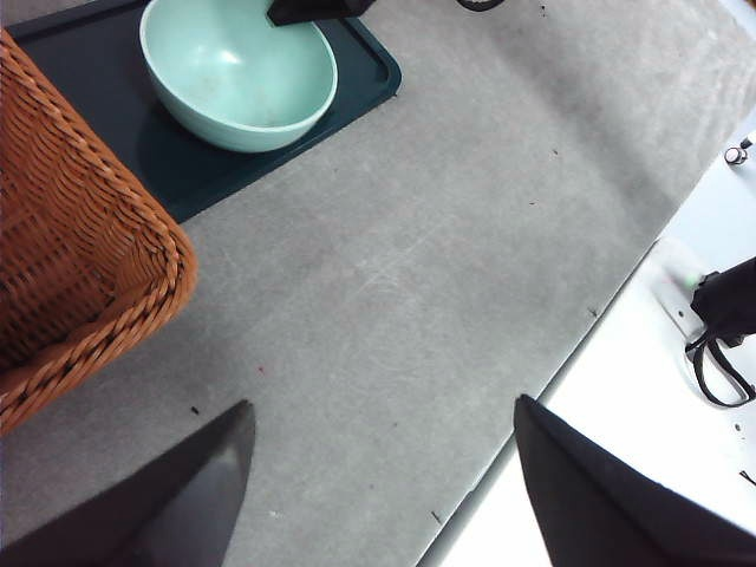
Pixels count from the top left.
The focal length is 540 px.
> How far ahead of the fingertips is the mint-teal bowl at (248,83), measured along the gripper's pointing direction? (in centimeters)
31.5 cm along the approach axis.
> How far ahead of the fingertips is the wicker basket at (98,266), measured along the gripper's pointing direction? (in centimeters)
17.7 cm along the approach axis.
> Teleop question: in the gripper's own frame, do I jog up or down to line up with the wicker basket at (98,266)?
The gripper should go down.
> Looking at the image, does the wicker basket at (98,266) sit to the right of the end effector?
No.
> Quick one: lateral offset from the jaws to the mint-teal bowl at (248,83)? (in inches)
My estimate is 4.0 in left.
